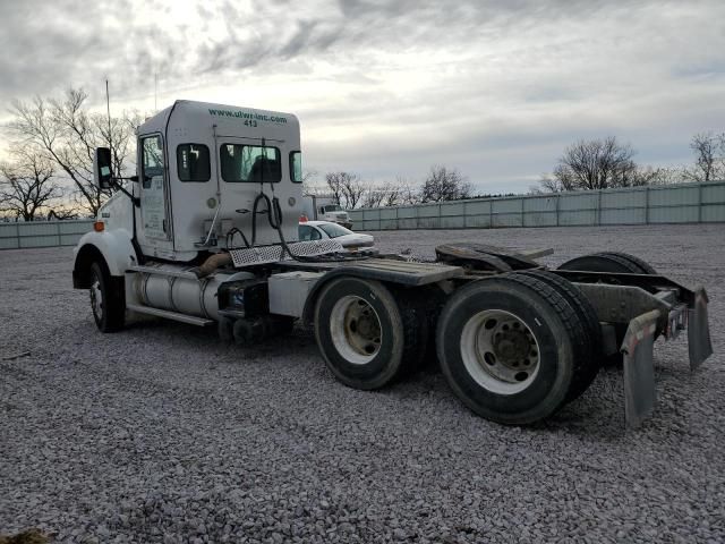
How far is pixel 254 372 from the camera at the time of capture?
6.12 m

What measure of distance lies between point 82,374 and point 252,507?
3.77 metres

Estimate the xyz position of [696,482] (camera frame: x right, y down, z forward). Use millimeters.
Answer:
(1902, 1198, 3391)

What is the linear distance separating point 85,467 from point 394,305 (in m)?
2.54

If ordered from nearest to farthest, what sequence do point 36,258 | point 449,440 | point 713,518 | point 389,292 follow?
point 713,518 → point 449,440 → point 389,292 → point 36,258

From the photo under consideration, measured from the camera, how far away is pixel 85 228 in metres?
43.8

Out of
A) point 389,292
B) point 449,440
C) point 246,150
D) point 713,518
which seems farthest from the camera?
point 246,150

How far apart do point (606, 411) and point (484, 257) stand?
183 cm

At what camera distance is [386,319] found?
5.00 metres

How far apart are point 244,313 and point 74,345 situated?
2.83 metres

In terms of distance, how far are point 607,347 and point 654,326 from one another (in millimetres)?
354

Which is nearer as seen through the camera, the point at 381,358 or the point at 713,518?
the point at 713,518

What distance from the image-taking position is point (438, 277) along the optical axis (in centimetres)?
486

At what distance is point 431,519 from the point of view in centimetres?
311

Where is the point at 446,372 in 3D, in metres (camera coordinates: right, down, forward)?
(0.66, 0.78, 4.63)

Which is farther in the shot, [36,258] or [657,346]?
[36,258]

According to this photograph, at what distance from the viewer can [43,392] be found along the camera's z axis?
221 inches

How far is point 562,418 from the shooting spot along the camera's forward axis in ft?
14.6

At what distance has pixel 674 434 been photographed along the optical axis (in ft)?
13.3

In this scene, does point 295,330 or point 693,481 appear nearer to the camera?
point 693,481

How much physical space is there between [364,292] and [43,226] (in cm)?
4451

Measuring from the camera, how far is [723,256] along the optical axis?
1538cm

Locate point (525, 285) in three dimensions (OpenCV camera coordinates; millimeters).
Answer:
(1144, 92, 4184)
